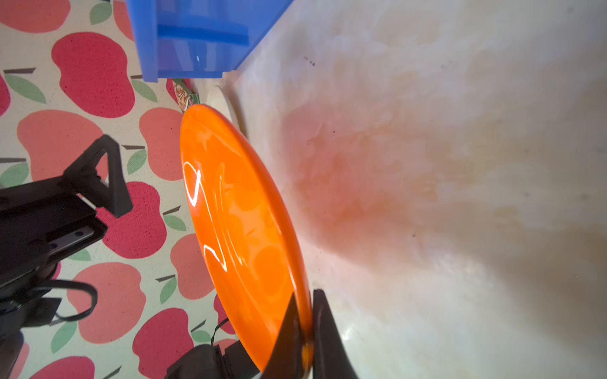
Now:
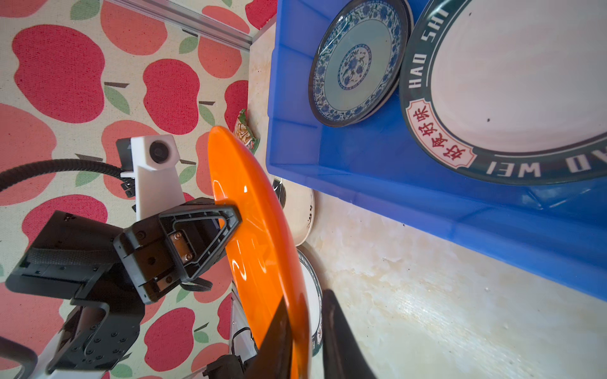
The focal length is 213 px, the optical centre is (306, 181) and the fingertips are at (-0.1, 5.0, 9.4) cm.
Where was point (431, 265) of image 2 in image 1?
[357, 97]
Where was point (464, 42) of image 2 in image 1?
out of view
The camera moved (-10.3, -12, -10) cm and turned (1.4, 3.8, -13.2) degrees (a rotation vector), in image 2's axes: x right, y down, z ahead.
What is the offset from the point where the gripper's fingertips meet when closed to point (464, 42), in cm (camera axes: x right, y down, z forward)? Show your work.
Match in image 1: out of view, so can't triangulate
Estimated depth: about 18.5 cm
Right of the camera: about 13.8 cm
Down from the camera: about -11.4 cm
From the fingertips = (right, down, depth) - fingertips = (13.8, -11.4, 18.5) - (-0.1, 5.0, 9.4) = (13.9, -16.4, 9.1) cm
Would closing now pinch that exact spot? no
